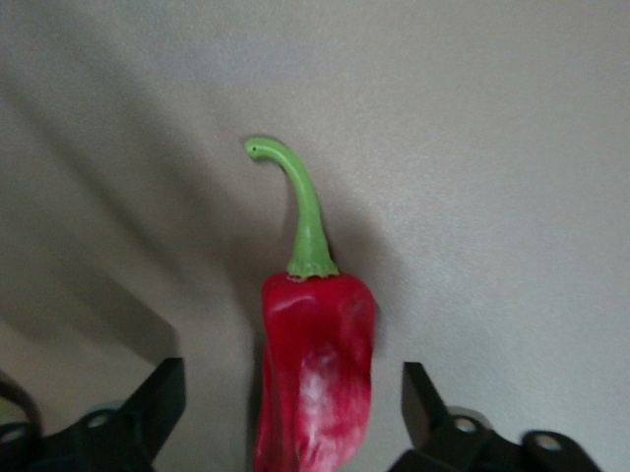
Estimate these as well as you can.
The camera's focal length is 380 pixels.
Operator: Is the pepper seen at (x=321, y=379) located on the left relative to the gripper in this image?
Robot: No.
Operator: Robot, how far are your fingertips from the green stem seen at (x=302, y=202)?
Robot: 0.085 metres.
